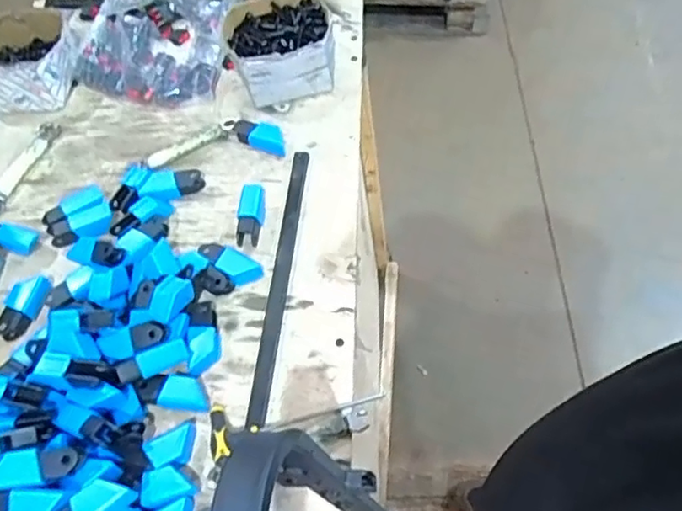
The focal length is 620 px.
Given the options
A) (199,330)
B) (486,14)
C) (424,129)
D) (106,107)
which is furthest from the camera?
(486,14)

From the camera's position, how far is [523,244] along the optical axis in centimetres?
161.8

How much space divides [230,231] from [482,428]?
818 mm

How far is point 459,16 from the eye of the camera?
215.4 cm

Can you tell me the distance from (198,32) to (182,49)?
0.135 ft

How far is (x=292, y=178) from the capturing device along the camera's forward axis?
2.838ft

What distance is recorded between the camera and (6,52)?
1.075 m

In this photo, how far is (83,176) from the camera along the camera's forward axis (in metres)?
0.934

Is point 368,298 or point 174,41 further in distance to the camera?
point 368,298

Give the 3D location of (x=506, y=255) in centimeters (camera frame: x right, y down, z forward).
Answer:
(42.6, 0.0, 157.2)

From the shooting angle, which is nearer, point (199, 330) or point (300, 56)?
point (199, 330)

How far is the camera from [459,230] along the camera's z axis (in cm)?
166.5

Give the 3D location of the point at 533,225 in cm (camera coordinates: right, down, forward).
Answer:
(54.3, -8.5, 172.1)

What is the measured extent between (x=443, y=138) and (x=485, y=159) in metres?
0.153

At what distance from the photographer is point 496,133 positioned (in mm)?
1932

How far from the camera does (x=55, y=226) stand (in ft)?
2.794

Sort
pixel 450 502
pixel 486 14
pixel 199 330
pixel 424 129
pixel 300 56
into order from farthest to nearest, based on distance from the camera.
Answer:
pixel 486 14
pixel 424 129
pixel 450 502
pixel 300 56
pixel 199 330

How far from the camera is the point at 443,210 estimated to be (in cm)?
178.9

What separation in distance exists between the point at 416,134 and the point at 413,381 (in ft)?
2.806

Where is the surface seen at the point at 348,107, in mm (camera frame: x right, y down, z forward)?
(12, -224, 942)

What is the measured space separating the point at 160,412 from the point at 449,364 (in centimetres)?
89.1

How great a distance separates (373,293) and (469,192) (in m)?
0.555

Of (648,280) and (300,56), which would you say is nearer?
(300,56)
